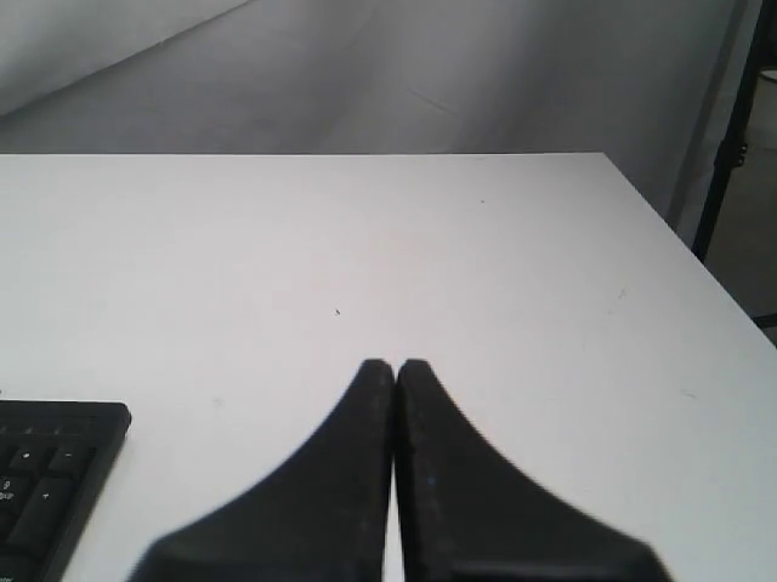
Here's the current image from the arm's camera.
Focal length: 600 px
Question: lateral/vertical alignment correction for the keyboard at (49,473)
(Unit: inches)
Answer: Left 6.2 inches, then down 4.5 inches.

